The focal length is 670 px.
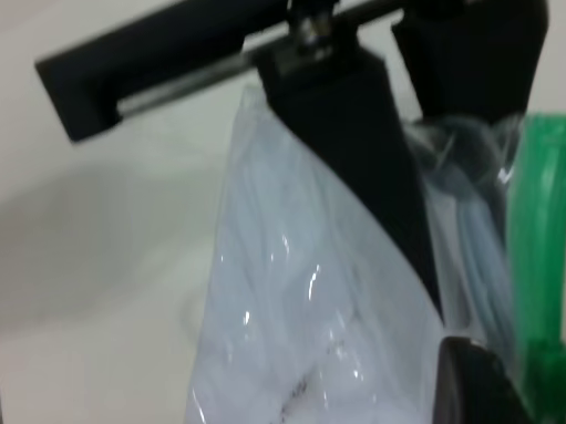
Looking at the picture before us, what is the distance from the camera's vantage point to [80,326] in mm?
395

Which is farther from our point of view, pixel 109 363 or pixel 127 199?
pixel 127 199

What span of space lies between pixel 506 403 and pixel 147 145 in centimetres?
38.1

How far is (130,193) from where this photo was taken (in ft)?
1.43

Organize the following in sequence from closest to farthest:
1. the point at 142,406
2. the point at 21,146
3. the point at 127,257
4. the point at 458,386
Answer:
the point at 458,386 < the point at 142,406 < the point at 127,257 < the point at 21,146

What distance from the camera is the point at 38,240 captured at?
0.45m

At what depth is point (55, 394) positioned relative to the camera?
0.38 meters

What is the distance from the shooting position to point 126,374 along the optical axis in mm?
365

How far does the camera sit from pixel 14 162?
49.8 centimetres

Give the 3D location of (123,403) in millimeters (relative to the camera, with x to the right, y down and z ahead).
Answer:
(-84, 101, 357)

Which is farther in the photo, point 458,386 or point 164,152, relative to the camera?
point 164,152

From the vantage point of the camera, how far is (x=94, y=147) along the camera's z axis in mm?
473

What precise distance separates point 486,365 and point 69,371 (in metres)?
0.32

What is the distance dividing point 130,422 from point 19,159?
23.8 centimetres

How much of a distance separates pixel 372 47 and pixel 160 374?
238 millimetres

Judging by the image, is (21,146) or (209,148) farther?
(21,146)

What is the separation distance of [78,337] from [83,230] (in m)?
0.07

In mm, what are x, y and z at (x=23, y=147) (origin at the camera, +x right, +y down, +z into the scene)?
(-194, -48, 503)

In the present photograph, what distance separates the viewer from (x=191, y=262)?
0.39 meters

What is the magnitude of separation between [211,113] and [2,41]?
26.2 cm

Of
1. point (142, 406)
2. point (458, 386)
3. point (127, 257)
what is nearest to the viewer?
point (458, 386)

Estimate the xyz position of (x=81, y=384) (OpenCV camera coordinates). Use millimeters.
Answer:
(-111, 95, 373)

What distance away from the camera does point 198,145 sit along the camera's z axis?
435 mm
